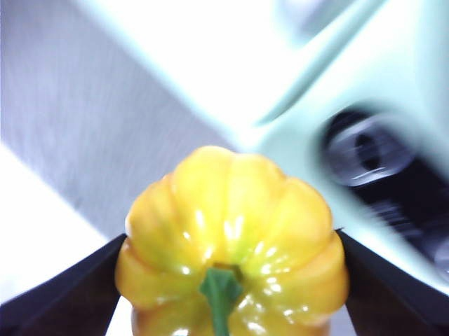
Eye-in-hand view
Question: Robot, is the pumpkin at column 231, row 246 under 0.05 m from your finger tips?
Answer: Yep

